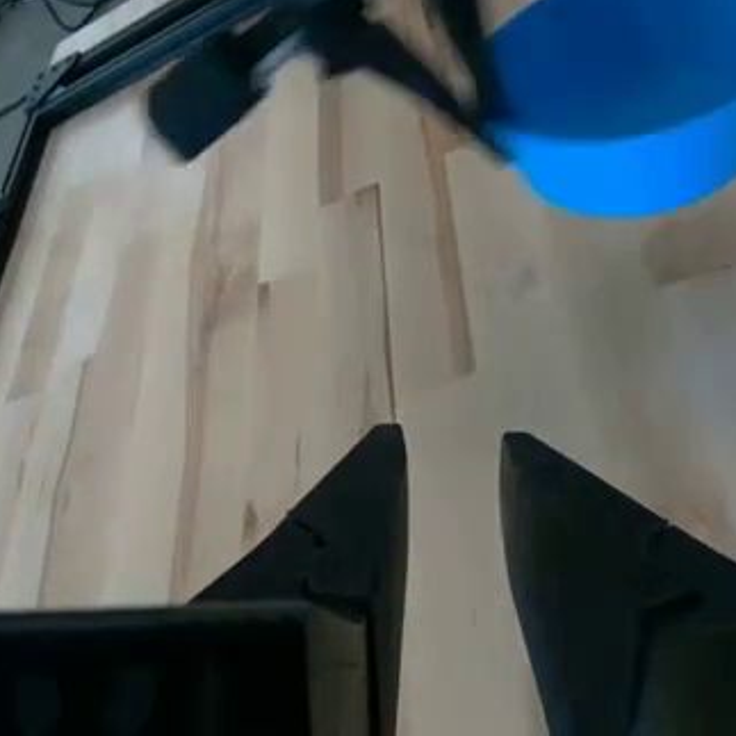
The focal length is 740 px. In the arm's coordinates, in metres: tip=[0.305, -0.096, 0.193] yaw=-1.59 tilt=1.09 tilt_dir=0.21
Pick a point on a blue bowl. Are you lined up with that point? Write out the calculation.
Blue bowl: at (645, 60)
Spot straight below the gripper: (655, 722)
Gap right in the picture ≈ 0.057 m
Gap up in the picture ≈ 0.209 m
Picture right, in the arm's axes = (cos(yaw), sin(yaw)) = (cos(-1.59), sin(-1.59)) = (-0.019, -1.000)
Picture up, in the arm's axes = (-sin(yaw), cos(yaw)) = (1.000, -0.019)
Move = gap right * picture right + gap up * picture up = 0.057 * (-0.019, -1.000) + 0.209 * (1.000, -0.019) = (0.208, -0.061) m
Target = tip + move = (0.305, -0.096) + (0.208, -0.061) = (0.513, -0.157) m
Length of the move = sqrt(0.208^2 + (-0.061)^2) = 0.217 m
Lined up (within 0.02 m)? 0.217 >= 0.02, so no
